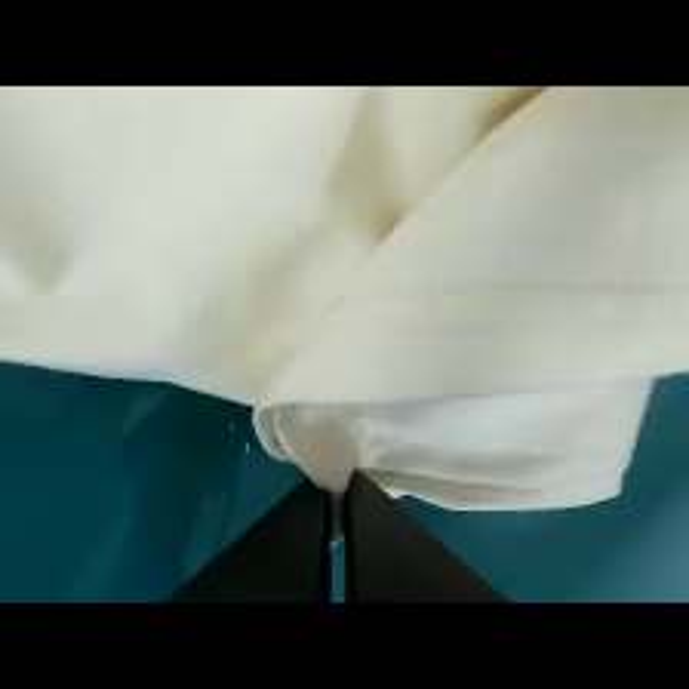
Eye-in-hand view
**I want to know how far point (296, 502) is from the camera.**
14.3 cm

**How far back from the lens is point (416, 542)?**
12.4 cm

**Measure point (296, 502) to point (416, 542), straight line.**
2.8 cm

